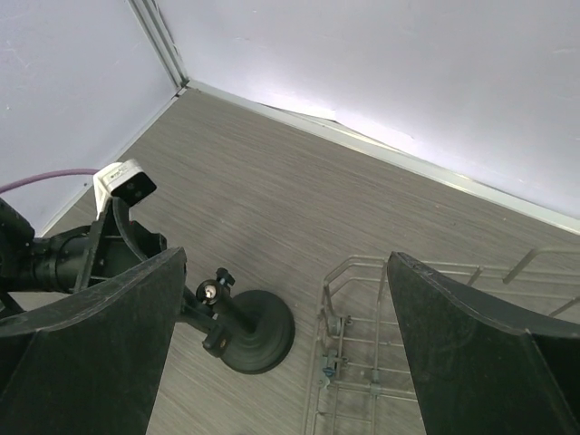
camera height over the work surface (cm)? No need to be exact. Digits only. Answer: 49
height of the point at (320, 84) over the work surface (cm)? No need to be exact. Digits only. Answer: 7
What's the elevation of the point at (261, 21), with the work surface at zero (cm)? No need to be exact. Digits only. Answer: 16
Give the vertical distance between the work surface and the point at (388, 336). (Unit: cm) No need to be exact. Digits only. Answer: 0
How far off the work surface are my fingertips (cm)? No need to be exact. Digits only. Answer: 35
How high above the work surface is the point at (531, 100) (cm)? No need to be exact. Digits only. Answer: 14
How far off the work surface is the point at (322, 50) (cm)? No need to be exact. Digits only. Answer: 14
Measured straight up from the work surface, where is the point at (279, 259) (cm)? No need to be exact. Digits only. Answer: 0
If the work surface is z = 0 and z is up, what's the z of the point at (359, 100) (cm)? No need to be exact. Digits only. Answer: 6
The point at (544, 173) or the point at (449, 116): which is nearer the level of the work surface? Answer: point at (544, 173)
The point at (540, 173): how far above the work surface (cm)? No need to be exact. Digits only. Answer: 3
